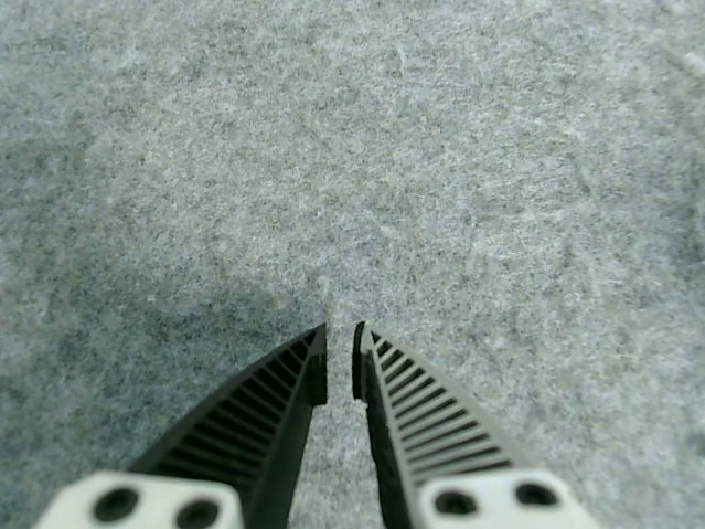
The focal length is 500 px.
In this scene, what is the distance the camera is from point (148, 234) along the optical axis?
0.15 meters

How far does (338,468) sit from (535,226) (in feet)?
0.30

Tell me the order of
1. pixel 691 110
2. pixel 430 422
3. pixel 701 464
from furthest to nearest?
pixel 691 110
pixel 701 464
pixel 430 422

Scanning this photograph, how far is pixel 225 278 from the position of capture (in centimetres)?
15.1

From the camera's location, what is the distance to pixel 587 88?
0.544 feet

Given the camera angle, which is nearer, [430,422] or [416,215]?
[430,422]

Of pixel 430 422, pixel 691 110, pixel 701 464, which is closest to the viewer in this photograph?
pixel 430 422

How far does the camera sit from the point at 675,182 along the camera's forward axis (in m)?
0.16

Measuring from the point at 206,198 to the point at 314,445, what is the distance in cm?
8.2

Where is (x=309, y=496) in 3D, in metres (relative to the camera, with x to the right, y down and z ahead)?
(-0.012, 0.063, 0.136)

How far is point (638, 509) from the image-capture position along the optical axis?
13.5cm

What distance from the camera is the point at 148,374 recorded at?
14.4 cm

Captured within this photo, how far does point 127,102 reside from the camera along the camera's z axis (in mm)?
165

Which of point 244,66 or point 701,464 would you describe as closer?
point 701,464

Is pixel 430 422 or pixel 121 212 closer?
pixel 430 422

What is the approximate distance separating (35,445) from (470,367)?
0.12 metres

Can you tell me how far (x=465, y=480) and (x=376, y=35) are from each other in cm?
14.6

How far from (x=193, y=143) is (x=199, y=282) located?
4.6cm

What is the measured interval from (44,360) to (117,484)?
9.2 cm

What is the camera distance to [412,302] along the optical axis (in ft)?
0.49

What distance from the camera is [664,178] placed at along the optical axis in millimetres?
158

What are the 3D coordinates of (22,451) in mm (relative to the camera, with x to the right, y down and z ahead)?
(-92, 52, 139)

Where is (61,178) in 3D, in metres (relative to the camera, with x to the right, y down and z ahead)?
(-0.093, -0.027, 0.159)
